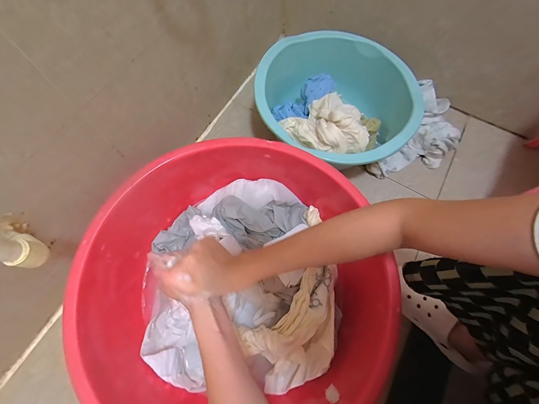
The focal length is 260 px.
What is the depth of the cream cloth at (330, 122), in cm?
55.9
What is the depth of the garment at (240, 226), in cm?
54.9
